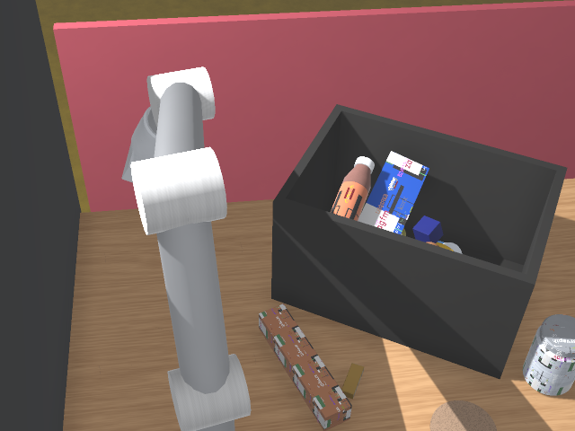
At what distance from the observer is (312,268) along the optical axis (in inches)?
48.13

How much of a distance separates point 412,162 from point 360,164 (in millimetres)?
102

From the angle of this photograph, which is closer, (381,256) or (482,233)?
(381,256)

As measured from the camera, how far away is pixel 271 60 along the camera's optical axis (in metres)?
1.521

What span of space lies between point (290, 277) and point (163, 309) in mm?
214

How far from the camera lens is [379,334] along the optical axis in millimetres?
1260

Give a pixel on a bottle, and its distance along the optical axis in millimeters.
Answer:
(354, 189), 1205 millimeters

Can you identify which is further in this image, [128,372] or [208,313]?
[128,372]

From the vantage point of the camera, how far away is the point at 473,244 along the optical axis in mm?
1393

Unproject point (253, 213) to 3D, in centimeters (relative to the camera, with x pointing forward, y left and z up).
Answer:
(145.6, 6.1, 0.4)

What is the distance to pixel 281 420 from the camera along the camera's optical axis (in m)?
1.153

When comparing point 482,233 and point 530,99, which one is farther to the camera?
point 530,99

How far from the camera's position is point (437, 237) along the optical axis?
3.996 feet

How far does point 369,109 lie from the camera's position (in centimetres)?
163.3

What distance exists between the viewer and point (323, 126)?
128.9 centimetres

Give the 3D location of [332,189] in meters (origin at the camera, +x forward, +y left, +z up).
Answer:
(1.432, -0.081, 0.046)

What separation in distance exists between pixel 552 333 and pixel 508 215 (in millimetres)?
248

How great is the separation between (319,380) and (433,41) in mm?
726
